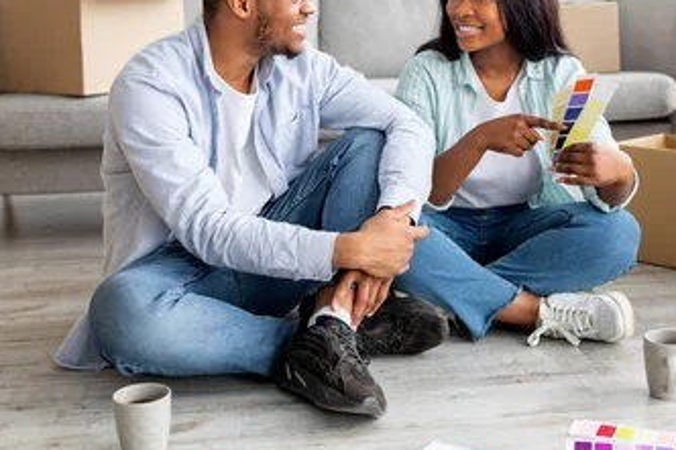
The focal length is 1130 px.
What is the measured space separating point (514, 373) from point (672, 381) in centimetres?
31

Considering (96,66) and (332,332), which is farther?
(96,66)

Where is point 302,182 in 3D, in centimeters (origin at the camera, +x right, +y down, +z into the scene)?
(-7, -8, 210)

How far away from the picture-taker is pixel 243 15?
1.94 m

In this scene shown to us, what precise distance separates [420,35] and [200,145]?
187cm

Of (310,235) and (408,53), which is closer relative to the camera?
(310,235)

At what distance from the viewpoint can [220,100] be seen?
1.99 m

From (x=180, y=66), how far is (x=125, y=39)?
1290 millimetres

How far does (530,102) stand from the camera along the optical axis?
2256 millimetres

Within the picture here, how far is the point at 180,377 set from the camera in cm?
208

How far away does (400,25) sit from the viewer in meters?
3.68

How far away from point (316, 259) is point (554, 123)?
542mm

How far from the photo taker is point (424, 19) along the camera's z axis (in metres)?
3.71

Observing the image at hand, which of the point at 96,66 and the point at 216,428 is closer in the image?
the point at 216,428

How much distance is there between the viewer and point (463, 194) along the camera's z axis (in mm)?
2334

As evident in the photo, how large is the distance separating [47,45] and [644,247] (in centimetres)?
169

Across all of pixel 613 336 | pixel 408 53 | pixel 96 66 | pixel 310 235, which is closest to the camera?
pixel 310 235

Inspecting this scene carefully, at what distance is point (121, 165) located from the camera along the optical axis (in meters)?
2.00

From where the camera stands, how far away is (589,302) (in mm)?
2188

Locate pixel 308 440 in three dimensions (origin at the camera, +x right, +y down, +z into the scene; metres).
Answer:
(-0.04, 0.33, 1.78)

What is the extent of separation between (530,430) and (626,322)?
47 centimetres

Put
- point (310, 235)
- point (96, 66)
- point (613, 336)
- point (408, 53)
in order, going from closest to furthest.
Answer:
point (310, 235)
point (613, 336)
point (96, 66)
point (408, 53)

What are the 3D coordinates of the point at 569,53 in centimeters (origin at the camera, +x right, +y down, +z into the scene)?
(47, -35, 228)
